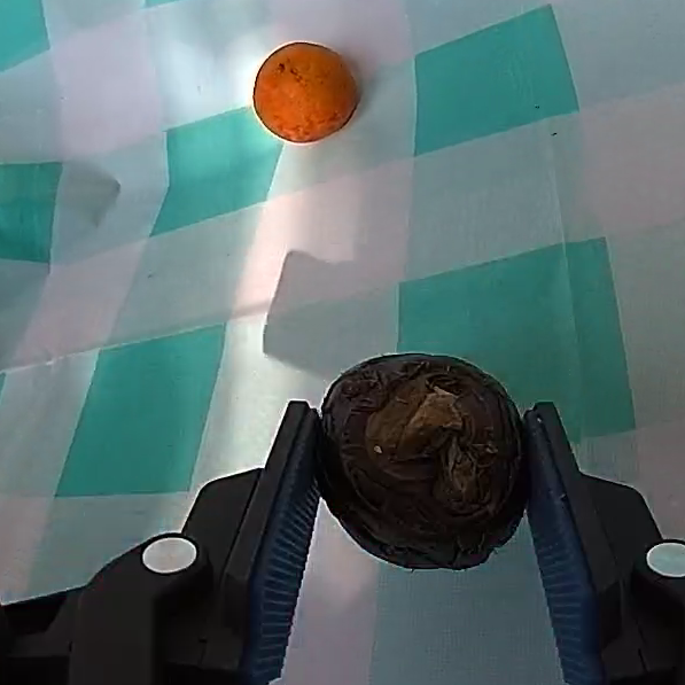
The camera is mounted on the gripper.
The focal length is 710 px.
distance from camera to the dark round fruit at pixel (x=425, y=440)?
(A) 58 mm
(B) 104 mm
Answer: (B) 104 mm
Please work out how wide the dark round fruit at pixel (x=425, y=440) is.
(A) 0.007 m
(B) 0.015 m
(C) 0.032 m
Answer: (C) 0.032 m
